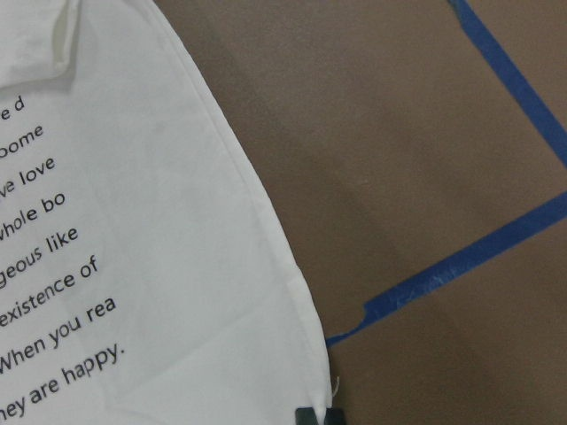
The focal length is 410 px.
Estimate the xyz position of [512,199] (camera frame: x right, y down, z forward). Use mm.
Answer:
(107, -5, 193)

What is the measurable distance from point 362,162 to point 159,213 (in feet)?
0.36

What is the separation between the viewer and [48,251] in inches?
8.94

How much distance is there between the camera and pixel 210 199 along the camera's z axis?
0.21 meters

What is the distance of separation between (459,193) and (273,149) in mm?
96

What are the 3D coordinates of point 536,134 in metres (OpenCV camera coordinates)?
(0.121, -0.037, 0.196)

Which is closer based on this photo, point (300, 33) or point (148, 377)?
point (148, 377)

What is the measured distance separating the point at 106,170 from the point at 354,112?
5.53 inches

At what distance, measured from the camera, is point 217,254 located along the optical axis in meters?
0.21

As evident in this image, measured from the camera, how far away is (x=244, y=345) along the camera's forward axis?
0.20 m

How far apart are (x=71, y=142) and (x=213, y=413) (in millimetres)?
169

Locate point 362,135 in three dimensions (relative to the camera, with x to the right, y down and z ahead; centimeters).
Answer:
(4.0, -3.9, 21.1)

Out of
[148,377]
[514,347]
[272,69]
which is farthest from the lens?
[272,69]

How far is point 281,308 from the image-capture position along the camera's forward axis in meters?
0.20

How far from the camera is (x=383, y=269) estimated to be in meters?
0.20

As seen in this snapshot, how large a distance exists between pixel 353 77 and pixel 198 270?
0.426 feet

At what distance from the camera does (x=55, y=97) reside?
24.6 centimetres

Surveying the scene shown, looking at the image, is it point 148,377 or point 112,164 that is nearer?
point 148,377

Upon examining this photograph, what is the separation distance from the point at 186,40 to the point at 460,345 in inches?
8.58

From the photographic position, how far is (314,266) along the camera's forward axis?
203 mm

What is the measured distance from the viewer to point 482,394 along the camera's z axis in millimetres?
181

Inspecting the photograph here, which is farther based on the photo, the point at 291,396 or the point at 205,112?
the point at 205,112

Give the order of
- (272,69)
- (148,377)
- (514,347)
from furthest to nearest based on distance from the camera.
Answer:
(272,69) > (148,377) > (514,347)
